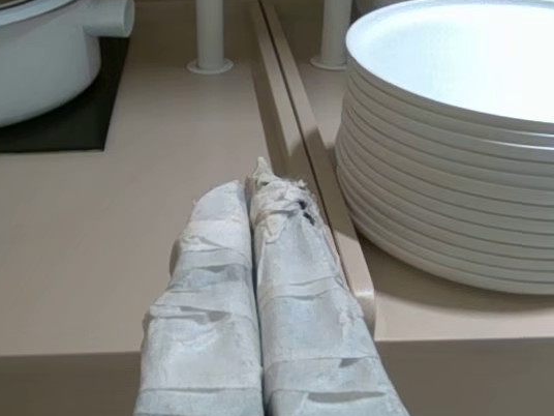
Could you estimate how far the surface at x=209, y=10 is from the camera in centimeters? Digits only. 74.8
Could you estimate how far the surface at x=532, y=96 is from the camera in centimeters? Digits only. 42.7
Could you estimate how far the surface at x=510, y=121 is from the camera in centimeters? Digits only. 37.4
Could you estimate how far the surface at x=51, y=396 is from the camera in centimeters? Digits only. 39.6
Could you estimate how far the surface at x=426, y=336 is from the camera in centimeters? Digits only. 40.3
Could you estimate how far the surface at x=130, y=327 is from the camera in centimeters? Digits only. 40.6
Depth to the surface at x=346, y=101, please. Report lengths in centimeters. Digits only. 47.5
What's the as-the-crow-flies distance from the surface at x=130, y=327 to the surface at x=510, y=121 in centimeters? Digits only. 24.8
